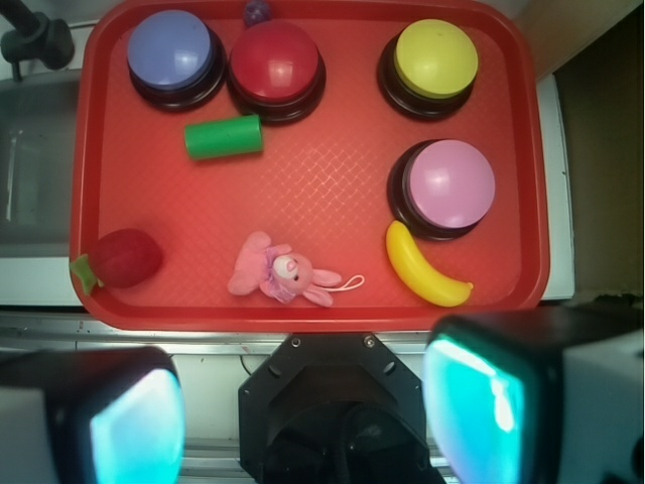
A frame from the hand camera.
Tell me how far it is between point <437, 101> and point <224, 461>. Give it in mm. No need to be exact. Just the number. 353
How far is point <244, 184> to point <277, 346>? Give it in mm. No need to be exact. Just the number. 142
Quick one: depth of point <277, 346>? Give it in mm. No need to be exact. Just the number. 282
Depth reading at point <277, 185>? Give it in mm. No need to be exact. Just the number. 288
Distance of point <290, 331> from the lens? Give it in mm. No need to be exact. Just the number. 272
